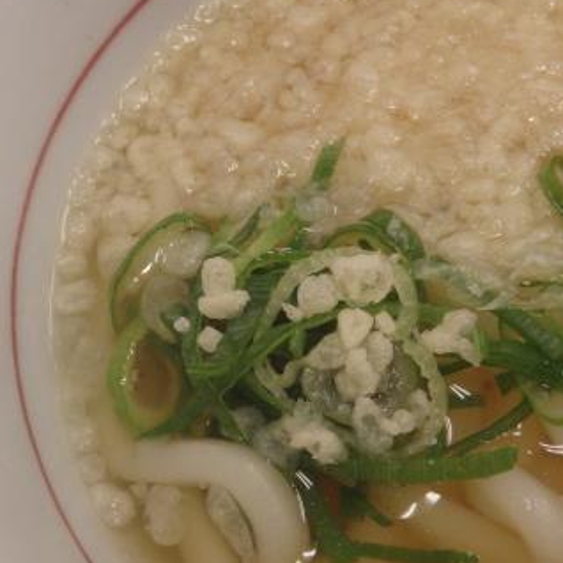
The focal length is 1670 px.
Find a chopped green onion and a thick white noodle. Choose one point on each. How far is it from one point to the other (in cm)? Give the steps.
Chopped green onion: at (422, 468), depth ≈ 26.2 cm
Thick white noodle: at (236, 480), depth ≈ 26.9 cm
Offset across the image ≈ 2.9 cm
Depth offset = 26.9 − 26.2 = 0.7 cm
Total distance = √(offset across the image² + depth offset²) = √(2.9² + 0.7²) = 3.0 cm
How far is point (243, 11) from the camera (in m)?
0.314
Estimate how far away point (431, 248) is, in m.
0.284
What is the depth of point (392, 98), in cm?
29.8
